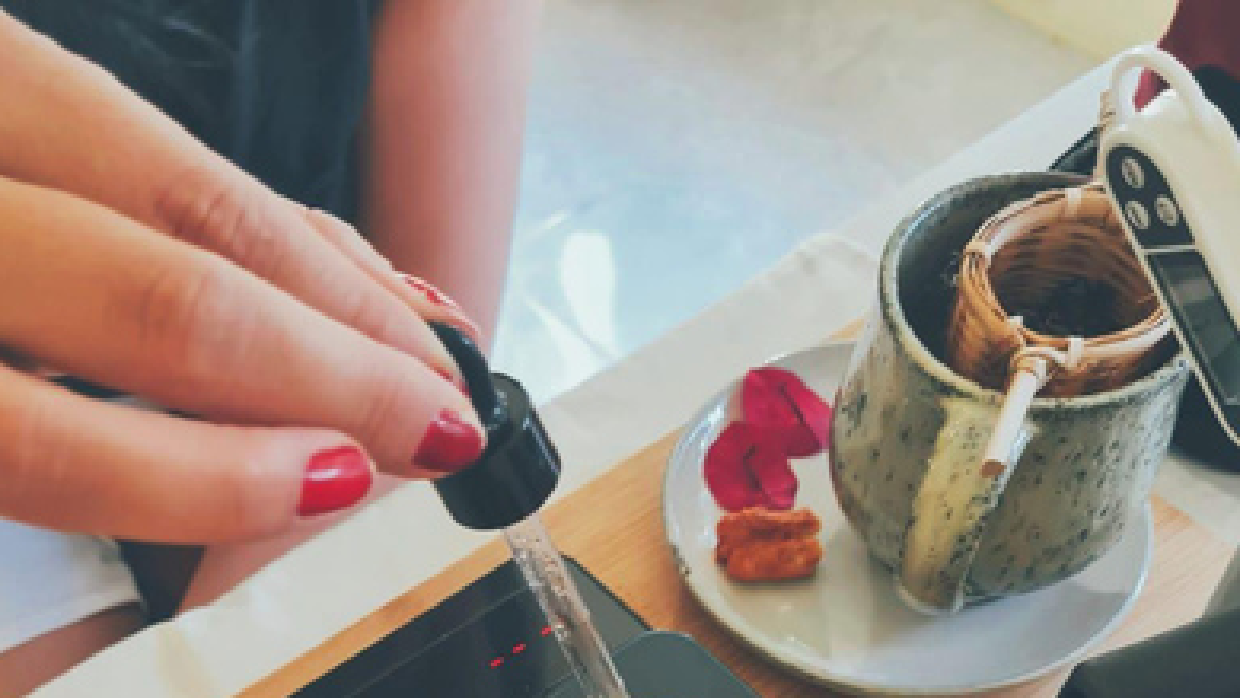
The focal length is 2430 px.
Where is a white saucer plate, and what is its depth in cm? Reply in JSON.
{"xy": [868, 600], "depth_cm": 63.3}
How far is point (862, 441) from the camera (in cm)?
60.0
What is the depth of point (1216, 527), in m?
0.664
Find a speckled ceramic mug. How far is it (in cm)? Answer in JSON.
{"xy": [954, 422], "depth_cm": 55.9}
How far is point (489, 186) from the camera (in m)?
0.793
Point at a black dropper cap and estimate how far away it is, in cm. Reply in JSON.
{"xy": [505, 447], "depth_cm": 51.6}
